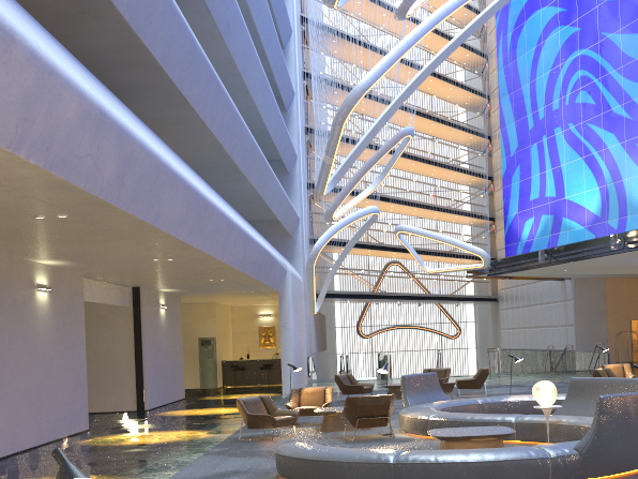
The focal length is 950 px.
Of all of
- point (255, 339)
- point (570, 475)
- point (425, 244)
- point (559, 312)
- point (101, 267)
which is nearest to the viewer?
point (570, 475)

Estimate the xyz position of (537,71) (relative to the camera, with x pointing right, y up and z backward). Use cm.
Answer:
(879, 673, -3828)

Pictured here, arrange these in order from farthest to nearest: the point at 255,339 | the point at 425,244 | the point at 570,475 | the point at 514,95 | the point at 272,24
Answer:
the point at 425,244, the point at 255,339, the point at 514,95, the point at 272,24, the point at 570,475

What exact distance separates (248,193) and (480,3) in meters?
34.3

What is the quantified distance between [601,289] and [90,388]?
27482mm

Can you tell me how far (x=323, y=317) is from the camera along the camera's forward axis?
54.6m

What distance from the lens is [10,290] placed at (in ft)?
55.7

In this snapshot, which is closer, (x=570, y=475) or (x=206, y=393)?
(x=570, y=475)

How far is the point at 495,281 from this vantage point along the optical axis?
59.6m

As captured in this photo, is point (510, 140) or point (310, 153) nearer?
point (510, 140)

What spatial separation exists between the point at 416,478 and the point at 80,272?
1262cm

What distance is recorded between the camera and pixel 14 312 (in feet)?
56.0

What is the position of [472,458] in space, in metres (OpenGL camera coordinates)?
(1.69, -2.41, -10.23)

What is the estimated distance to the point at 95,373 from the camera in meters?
26.5

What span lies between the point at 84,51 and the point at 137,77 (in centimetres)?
170

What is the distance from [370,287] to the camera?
48.1 m

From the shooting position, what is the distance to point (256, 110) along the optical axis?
31.3 meters

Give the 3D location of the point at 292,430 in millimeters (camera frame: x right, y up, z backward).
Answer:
(-520, -3737, -18463)

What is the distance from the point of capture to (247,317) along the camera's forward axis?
43.3 metres

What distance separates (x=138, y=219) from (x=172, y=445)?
553cm

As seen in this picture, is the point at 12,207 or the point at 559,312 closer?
the point at 12,207

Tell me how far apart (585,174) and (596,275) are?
429 inches

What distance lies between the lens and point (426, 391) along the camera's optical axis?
1882 centimetres
